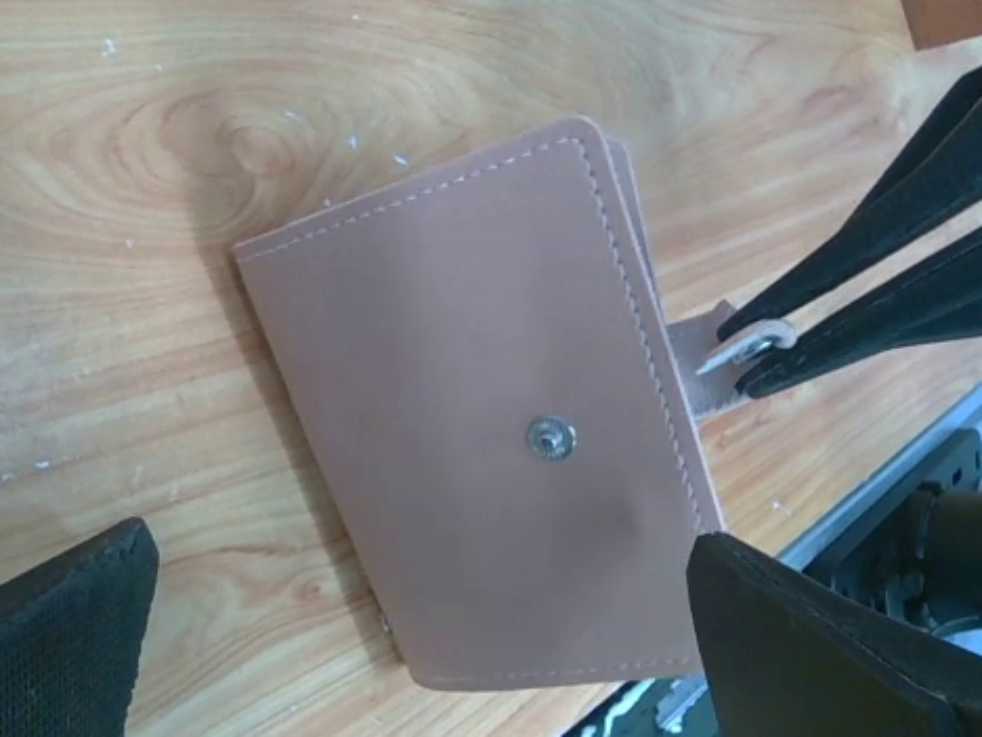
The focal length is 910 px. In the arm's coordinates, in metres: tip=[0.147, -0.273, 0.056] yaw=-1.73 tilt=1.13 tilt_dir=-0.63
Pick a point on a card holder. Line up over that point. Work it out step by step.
Card holder: at (496, 402)
Spot straight below the gripper: (257, 535)
Offset right in the picture ≈ 0.020 m
Offset up in the picture ≈ 0.027 m
Picture right, in the arm's axes = (cos(yaw), sin(yaw)) = (cos(-1.73), sin(-1.73)) = (-0.159, -0.987)
Picture up, in the arm's axes = (-sin(yaw), cos(yaw)) = (0.987, -0.159)
Move = offset right × picture right + offset up × picture up = 0.020 × (-0.159, -0.987) + 0.027 × (0.987, -0.159) = (0.023, -0.024) m
New position = tip + move = (0.147, -0.273) + (0.023, -0.024) = (0.170, -0.297) m
Distance to move = √(0.023² + (-0.024)²) = 0.033 m
Lined up to begin with (within 0.02 m)? 0.033 ≥ 0.02, so no
